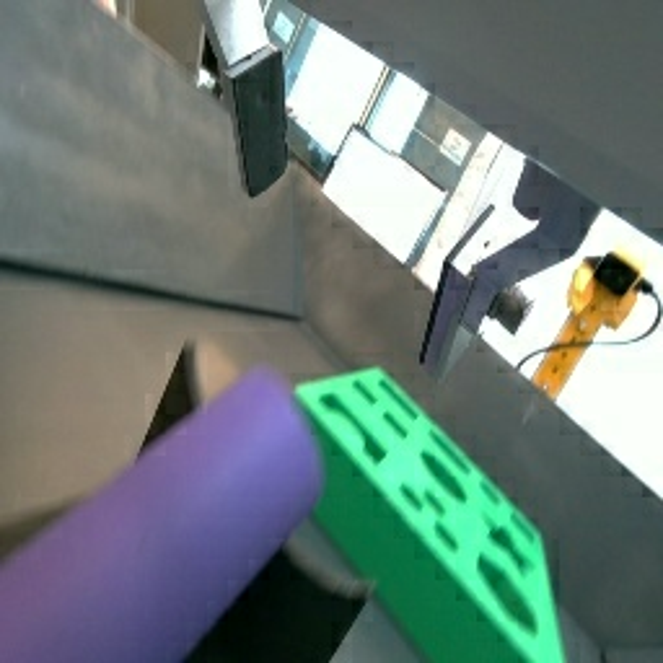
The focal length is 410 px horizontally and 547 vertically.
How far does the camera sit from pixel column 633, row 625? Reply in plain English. The range from the camera to pixel column 633, row 625 is 449 millimetres.
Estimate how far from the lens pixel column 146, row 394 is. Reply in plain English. The photo places pixel column 146, row 394 at a depth of 284 millimetres.
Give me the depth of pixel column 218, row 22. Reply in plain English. Pixel column 218, row 22 sits 134 millimetres from the camera.
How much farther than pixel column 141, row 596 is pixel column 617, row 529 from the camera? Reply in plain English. In this image, pixel column 617, row 529 is behind pixel column 141, row 596 by roughly 359 millimetres.
